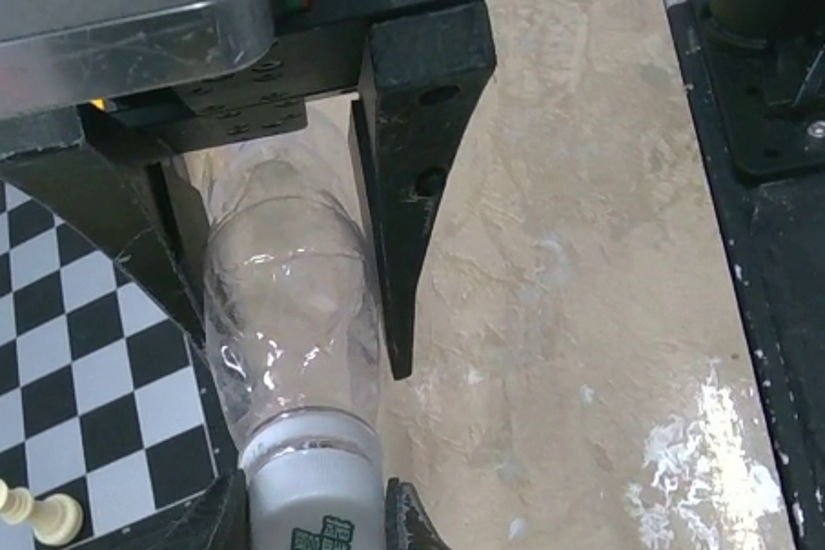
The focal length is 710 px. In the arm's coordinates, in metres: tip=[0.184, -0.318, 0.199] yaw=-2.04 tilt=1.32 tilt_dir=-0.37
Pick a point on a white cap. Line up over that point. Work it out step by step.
White cap: pixel (317, 496)
Where the gripper would land: (316, 499)
Error right in the picture: about 0.005 m
Error up in the picture: about -0.003 m
Picture right, in the arm's axes = (cos(yaw), sin(yaw)) = (cos(-2.04), sin(-2.04)) = (-0.452, -0.892)
Picture up, in the arm's axes = (-sin(yaw), cos(yaw)) = (0.892, -0.452)
Move = error right * picture right + error up * picture up = 0.005 * (-0.452, -0.892) + (-0.003) * (0.892, -0.452) = (-0.005, -0.003) m
Goal = tip + move = (0.184, -0.318) + (-0.005, -0.003) = (0.179, -0.321) m
Length of the move = sqrt((-0.005)^2 + (-0.003)^2) = 0.006 m
Already lined up (within 0.02 m)? 0.006 < 0.02, so yes
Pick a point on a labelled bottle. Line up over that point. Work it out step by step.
Labelled bottle: pixel (294, 321)
Where the gripper would land: (316, 499)
Error right in the picture: about -0.005 m
Error up in the picture: about 0.042 m
Picture right, in the arm's axes = (cos(yaw), sin(yaw)) = (cos(-2.04), sin(-2.04)) = (-0.452, -0.892)
Picture up, in the arm's axes = (-sin(yaw), cos(yaw)) = (0.892, -0.452)
Move = error right * picture right + error up * picture up = -0.005 * (-0.452, -0.892) + 0.042 * (0.892, -0.452) = (0.040, -0.015) m
Goal = tip + move = (0.184, -0.318) + (0.040, -0.015) = (0.224, -0.333) m
Length of the move = sqrt(0.040^2 + (-0.015)^2) = 0.043 m
Already lined up (within 0.02 m)? 0.043 >= 0.02, so no
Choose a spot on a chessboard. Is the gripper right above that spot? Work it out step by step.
Chessboard: pixel (39, 376)
Where the gripper would land: (316, 499)
Error right in the picture: about -0.236 m
Error up in the picture: about 0.140 m
Picture right, in the arm's axes = (cos(yaw), sin(yaw)) = (cos(-2.04), sin(-2.04)) = (-0.452, -0.892)
Picture up, in the arm's axes = (-sin(yaw), cos(yaw)) = (0.892, -0.452)
Move = error right * picture right + error up * picture up = -0.236 * (-0.452, -0.892) + 0.140 * (0.892, -0.452) = (0.232, 0.147) m
Goal = tip + move = (0.184, -0.318) + (0.232, 0.147) = (0.416, -0.171) m
Length of the move = sqrt(0.232^2 + 0.147^2) = 0.275 m
Lined up (within 0.02 m)? 0.275 >= 0.02, so no
